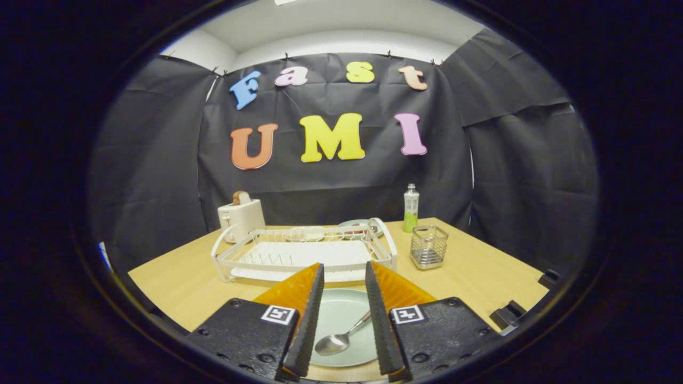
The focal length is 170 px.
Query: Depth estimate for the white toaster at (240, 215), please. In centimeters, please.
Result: That's 54.3 cm.
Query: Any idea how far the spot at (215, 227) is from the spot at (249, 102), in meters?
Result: Around 0.969 m, point to point.
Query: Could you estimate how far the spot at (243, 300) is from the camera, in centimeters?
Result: Somewhere near 6.2 cm.
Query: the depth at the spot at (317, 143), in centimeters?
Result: Its depth is about 88.8 cm.
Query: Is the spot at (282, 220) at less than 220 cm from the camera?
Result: Yes
